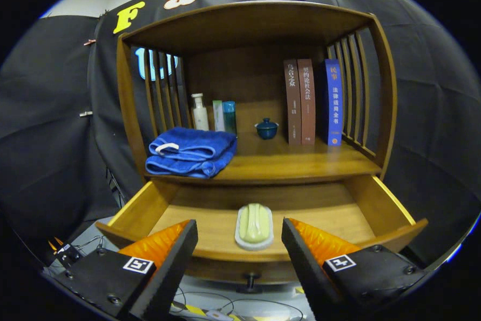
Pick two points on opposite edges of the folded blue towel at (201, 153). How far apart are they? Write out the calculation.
Physical size ≈ 19.8 cm
Endpoints: (148, 149), (233, 156)
Size in pixels = √((233 − 148)² + (156 − 149)²) = 85 px
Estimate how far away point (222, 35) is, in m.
0.385
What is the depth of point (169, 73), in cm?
50.8
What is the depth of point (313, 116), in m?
0.438
